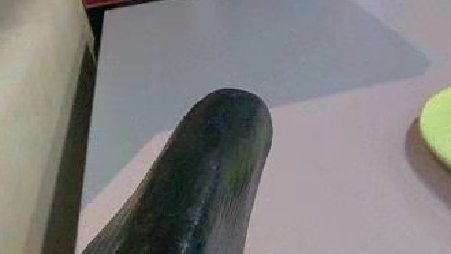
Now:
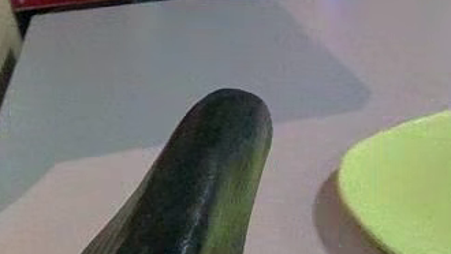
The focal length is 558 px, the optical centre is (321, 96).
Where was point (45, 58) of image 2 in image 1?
[123, 47]
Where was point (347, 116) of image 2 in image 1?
[410, 82]
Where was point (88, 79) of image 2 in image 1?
[165, 64]
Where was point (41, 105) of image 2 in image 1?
[128, 88]
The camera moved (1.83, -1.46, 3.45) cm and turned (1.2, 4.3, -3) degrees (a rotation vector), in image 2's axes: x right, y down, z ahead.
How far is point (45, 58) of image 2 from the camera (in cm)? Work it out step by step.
In image 1: (123, 47)
Lens distortion: small
With the camera's turn undone = (123, 47) rotated by (-1.2, -4.3, 3) degrees = (78, 46)
Parallax in x = 78 - 45 = 33 px
Pixels from centre = 78 - 321 = -243 px
Depth = (focal length × move right - pixels from centre × move ahead) / parallax = (558 × 1.83 - (-243) × 3.45) / 33 = (1021.14 - (-838.35)) / 33 = 1859.49 / 33 = 56.3 cm
